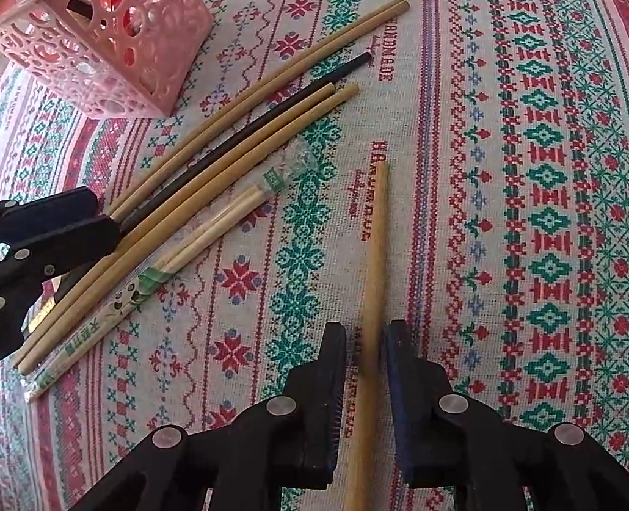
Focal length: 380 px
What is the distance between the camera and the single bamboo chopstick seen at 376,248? 13.1 cm.
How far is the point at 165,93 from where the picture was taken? 16.2 cm.
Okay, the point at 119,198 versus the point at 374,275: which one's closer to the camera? The point at 374,275.
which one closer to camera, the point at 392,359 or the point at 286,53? The point at 392,359.
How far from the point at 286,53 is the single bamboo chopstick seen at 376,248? 10.4 cm.
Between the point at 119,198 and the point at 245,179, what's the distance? 7.0 cm.
